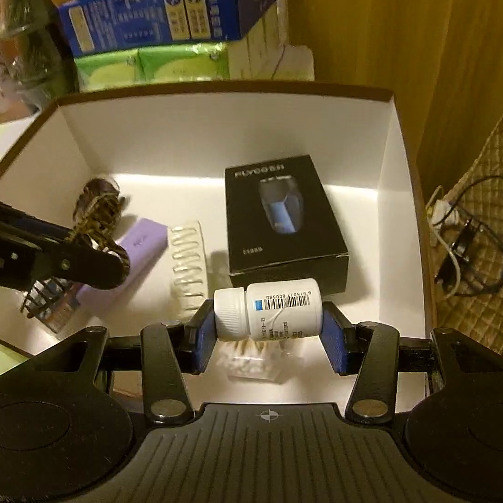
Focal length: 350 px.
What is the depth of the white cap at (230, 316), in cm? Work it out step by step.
Actual size ≈ 2.1 cm
Endpoints: (228, 288), (233, 340)
Apparent size = √((233 - 228)² + (340 - 288)²) = 52 px
Depth = focal length × actual size / apparent size = 350 × 2.1 / 52 = 14.1 cm
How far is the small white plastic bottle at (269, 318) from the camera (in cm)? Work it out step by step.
Actual size ≈ 2.3 cm
Endpoints: (266, 282), (271, 339)
Apparent size = √((271 - 266)² + (339 - 282)²) = 57 px
Depth = focal length × actual size / apparent size = 350 × 2.3 / 57 = 14.1 cm
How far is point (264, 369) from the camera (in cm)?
21.7
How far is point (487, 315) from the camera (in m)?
0.556
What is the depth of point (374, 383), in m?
0.066
